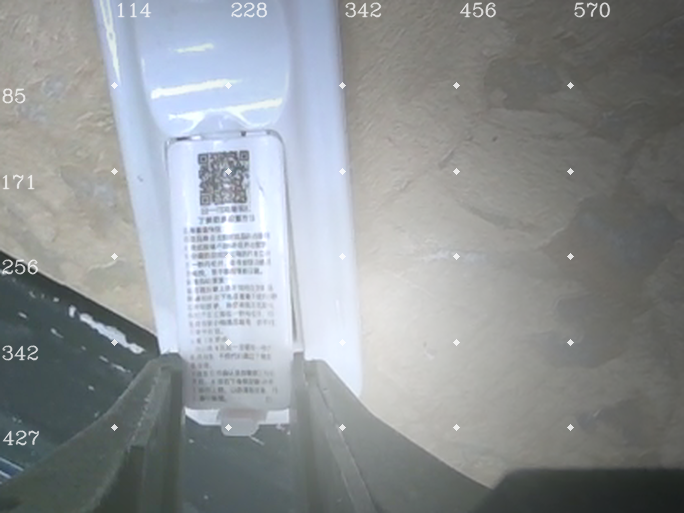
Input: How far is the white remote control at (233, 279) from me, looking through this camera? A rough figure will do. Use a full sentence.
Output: From the viewpoint of this photo, the white remote control at (233, 279) is 139 mm away.
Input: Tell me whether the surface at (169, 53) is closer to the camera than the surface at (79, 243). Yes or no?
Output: Yes.
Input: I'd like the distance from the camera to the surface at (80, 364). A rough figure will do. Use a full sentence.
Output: The surface at (80, 364) lies at roughly 189 mm from the camera.
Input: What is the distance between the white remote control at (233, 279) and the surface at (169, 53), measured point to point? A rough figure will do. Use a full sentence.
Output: distance from the white remote control at (233, 279) to the surface at (169, 53) is roughly 47 mm
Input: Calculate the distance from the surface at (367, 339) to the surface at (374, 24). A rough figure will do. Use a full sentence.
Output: As the crow flies, the surface at (367, 339) to the surface at (374, 24) is 79 mm.
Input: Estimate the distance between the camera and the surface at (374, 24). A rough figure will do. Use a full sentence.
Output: The distance from the camera to the surface at (374, 24) is 154 mm.
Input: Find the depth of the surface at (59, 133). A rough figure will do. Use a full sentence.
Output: The surface at (59, 133) lies at roughly 164 mm from the camera.
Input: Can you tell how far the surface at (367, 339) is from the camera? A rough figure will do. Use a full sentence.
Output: The photo places the surface at (367, 339) at a depth of 188 mm.
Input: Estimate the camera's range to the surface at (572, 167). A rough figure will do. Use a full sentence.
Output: The distance from the camera to the surface at (572, 167) comes out to 168 mm.
